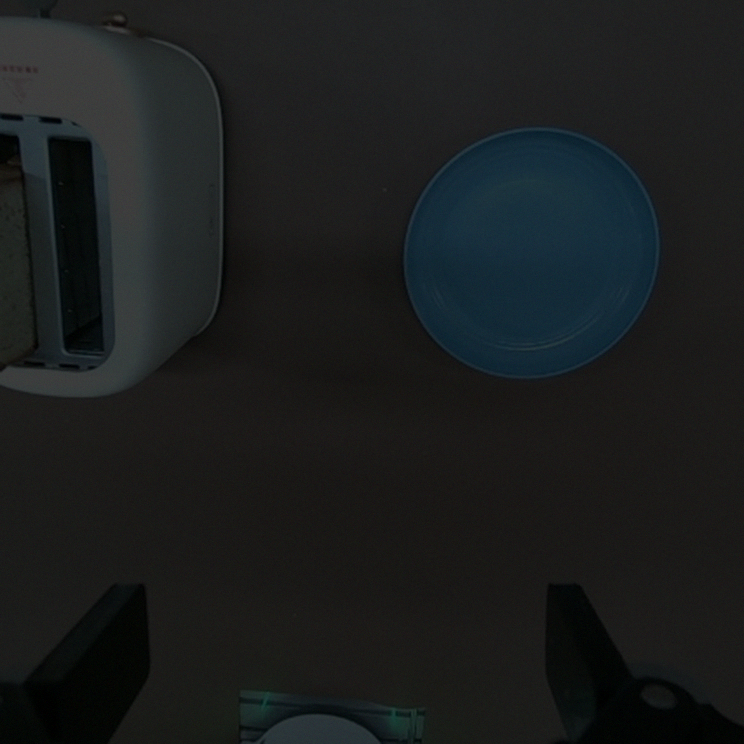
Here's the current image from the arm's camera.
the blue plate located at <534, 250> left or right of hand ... right
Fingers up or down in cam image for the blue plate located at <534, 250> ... up
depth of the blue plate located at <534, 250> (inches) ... 21.4
